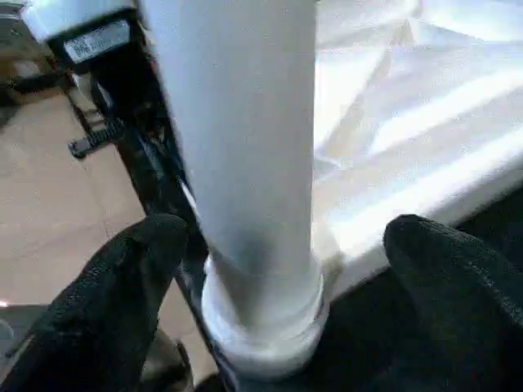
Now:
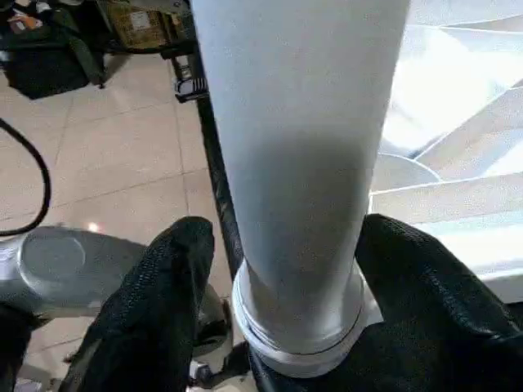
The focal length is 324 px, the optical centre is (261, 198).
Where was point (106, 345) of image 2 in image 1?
on the gripper
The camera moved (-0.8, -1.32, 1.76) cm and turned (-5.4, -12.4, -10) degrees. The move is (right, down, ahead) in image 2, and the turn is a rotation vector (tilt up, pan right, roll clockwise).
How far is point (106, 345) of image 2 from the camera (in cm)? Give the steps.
Same point in image 1: it moves with the camera, so can't triangulate
Depth by eye: about 6.1 cm
